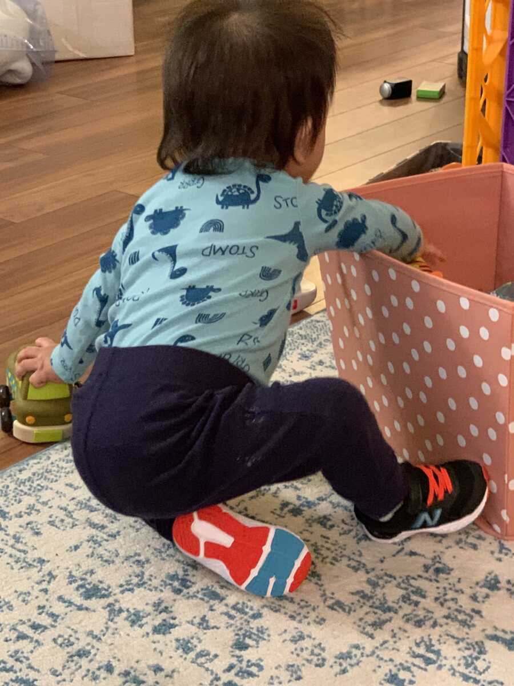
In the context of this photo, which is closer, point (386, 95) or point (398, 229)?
point (398, 229)

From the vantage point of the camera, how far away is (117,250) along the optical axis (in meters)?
1.03

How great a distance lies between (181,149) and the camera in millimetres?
987

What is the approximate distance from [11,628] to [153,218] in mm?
424

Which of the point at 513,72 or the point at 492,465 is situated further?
the point at 513,72

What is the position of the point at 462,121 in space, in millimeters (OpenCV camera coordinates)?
(512, -550, 2418)

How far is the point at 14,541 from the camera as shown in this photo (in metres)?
1.06

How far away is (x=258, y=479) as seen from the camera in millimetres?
958

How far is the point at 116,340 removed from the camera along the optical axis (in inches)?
38.8

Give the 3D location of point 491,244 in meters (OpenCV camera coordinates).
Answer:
(0.32, -0.13, 1.32)

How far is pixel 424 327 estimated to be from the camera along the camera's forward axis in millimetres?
1015

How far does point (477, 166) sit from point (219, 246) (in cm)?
44

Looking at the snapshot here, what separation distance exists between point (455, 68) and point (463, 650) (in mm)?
2288

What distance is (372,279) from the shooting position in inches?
42.2

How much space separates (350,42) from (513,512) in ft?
7.98

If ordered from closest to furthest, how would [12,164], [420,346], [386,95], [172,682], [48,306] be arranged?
1. [172,682]
2. [420,346]
3. [48,306]
4. [12,164]
5. [386,95]

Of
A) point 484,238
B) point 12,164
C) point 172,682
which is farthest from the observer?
point 12,164

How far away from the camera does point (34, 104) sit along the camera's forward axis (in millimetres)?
2611

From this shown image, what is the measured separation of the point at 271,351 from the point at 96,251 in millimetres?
842

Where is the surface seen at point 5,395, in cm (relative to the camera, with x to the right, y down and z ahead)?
(-33, 7, 127)

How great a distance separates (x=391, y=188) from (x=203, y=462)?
0.45m

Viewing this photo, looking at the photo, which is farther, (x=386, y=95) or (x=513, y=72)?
(x=386, y=95)

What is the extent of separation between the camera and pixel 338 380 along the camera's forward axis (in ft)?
3.12
